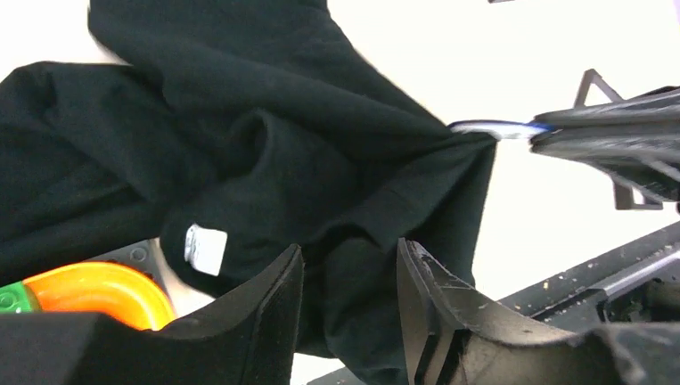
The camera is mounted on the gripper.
### Out of the point at [273, 348] and the point at [41, 9], which one is the farther away? Answer in a sentence.
Seen from the camera, of the point at [273, 348] and the point at [41, 9] the further one is the point at [41, 9].

### how far is it the point at [41, 9] to the point at [260, 301]
Answer in a sentence.
Measured in 3D, the distance from the point at [41, 9] to the point at [260, 301] is 28.8 cm.

### Tell me the distance from the viewpoint to the point at [260, 301]. Answer in a sentence.
The z-distance from the camera to the point at [260, 301] is 8.8 cm.

### the depth at the point at [218, 149]? Answer in a sentence.
Seen from the camera, the point at [218, 149] lies at a depth of 26.7 cm.

